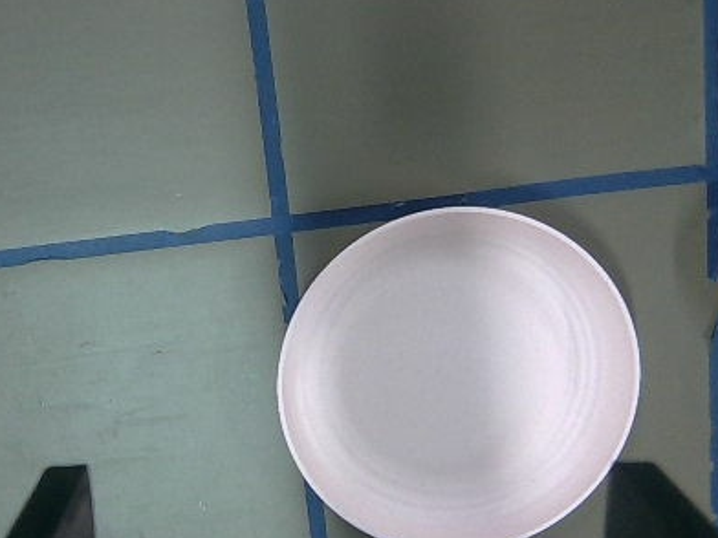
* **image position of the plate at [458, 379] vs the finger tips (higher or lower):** Higher.
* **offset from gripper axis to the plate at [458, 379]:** 80 millimetres right, 87 millimetres down.
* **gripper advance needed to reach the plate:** 324 millimetres.
